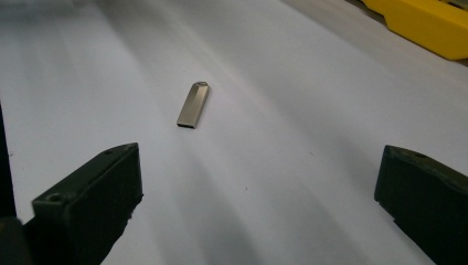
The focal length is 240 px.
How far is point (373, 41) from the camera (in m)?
0.19
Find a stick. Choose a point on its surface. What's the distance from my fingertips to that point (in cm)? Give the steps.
Where the fingertips would meet: at (252, 146), depth ~ 11.2 cm
Stick: at (192, 104), depth ~ 16.5 cm
Ahead = object depth - fingertip depth = 16.5 - 11.2 = 5.3 cm
Right of the fingertips ~ -3.7 cm
Down from the fingertips ~ -2.6 cm
Straight-line distance = sqrt(ahead**2 + right**2 + down**2) = sqrt(5.3**2 + (-3.7)**2 + (-2.6)**2) = 7.0 cm
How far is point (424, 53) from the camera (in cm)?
17.3
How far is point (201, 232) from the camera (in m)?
0.12
